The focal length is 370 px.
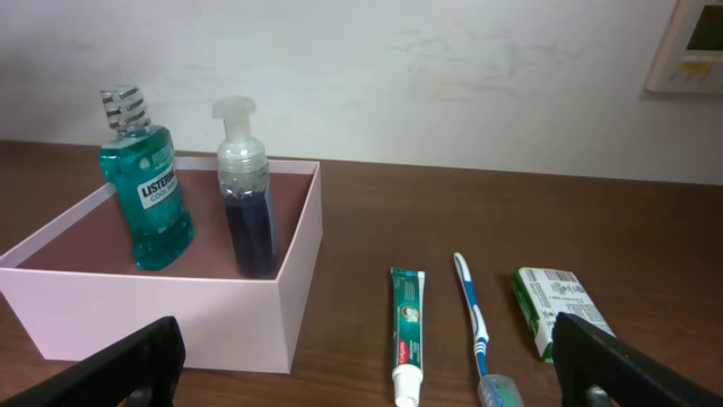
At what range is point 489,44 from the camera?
0.523 m

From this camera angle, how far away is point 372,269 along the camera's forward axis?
1.265ft

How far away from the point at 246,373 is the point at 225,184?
15.5 cm

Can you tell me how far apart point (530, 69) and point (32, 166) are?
2.646 ft

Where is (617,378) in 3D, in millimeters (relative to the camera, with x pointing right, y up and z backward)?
(50, -34, -70)

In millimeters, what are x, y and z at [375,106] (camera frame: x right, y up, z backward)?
(28, 153, -588)

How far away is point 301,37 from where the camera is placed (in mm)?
550

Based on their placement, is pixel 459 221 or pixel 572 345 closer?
pixel 572 345

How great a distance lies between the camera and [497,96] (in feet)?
1.829

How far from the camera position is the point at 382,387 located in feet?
0.882

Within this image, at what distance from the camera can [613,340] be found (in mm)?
76

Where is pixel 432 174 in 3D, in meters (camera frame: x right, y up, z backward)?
(0.119, 0.044, -0.594)

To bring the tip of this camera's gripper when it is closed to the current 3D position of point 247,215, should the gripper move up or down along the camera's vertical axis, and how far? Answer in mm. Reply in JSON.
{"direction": "up", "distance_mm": 23}

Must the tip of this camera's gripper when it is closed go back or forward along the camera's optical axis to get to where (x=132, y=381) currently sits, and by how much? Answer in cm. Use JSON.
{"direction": "back", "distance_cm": 1.9}

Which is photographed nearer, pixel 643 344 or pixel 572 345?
pixel 572 345

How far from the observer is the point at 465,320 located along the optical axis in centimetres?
32.6

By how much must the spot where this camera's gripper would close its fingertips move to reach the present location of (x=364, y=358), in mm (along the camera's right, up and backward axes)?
(5, -89, -195)

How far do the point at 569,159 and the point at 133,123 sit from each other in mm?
605

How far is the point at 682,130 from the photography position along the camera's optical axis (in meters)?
0.548

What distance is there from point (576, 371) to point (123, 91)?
359mm

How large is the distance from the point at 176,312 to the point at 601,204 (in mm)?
550

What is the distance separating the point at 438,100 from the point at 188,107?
1.386ft

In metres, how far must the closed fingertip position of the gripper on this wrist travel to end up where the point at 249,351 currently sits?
0.197

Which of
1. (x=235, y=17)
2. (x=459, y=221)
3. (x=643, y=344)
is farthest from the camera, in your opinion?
(x=235, y=17)

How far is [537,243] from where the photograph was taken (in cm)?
43.3

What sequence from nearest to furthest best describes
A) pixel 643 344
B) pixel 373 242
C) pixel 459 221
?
pixel 643 344 → pixel 373 242 → pixel 459 221

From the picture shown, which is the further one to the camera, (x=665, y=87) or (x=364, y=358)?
(x=665, y=87)
